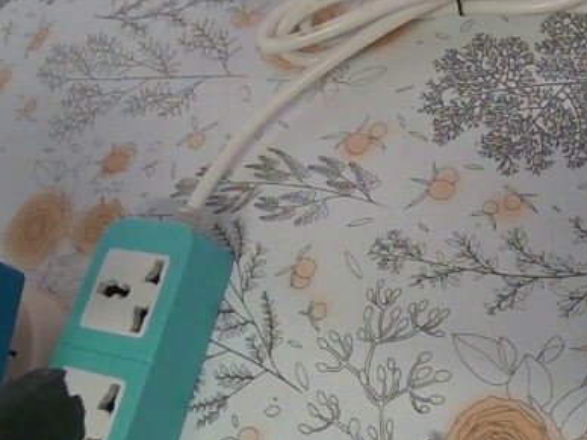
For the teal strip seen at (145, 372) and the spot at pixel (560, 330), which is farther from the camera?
the teal strip seen at (145, 372)
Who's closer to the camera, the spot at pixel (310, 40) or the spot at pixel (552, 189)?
the spot at pixel (552, 189)
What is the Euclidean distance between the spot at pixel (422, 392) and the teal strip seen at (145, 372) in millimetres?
103 mm
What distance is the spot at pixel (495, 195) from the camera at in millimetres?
251 mm
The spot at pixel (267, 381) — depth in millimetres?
265 mm
